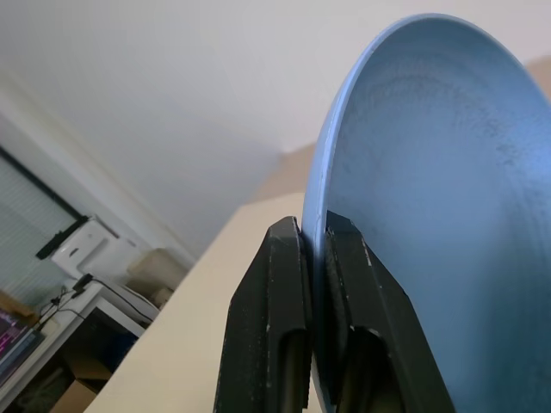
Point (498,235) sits 171 millimeters from the camera.
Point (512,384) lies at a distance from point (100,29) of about 1038 millimeters.
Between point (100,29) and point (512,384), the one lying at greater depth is point (100,29).
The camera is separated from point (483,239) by 166 millimeters.
